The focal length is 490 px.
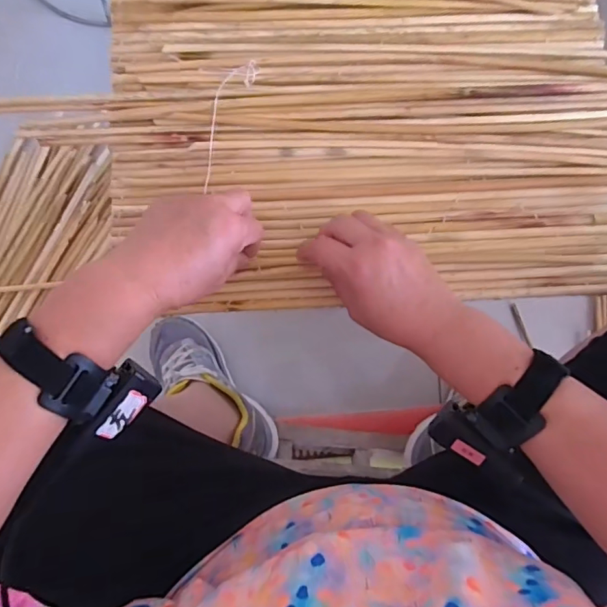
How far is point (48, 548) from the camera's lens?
1.327 ft

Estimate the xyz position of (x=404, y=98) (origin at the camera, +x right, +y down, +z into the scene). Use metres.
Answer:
(0.092, -0.188, 0.449)

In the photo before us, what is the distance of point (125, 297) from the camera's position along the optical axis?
0.315 meters

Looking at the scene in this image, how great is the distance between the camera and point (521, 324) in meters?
0.783

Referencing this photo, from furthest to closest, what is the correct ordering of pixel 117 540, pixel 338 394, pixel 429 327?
pixel 338 394, pixel 117 540, pixel 429 327

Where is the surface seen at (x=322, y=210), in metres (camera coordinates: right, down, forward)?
(0.017, -0.087, 0.456)

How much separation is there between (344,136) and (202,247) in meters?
0.191

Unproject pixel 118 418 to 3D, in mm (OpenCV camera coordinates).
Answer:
(-129, 80, 342)

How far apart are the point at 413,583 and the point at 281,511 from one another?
0.126m

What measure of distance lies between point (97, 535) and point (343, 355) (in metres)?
0.795

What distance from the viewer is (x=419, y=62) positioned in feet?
1.539

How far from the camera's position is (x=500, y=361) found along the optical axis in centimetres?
34.3

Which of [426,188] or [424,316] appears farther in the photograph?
[426,188]

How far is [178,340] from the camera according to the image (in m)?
0.703

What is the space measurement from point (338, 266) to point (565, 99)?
276 millimetres

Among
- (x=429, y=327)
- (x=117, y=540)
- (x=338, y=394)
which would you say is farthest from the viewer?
(x=338, y=394)

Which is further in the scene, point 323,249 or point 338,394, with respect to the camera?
point 338,394

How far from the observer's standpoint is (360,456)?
2.377ft

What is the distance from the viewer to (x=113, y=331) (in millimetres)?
311

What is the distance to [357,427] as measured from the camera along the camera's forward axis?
729 mm

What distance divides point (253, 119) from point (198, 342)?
0.356 m

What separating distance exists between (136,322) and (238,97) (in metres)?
0.239
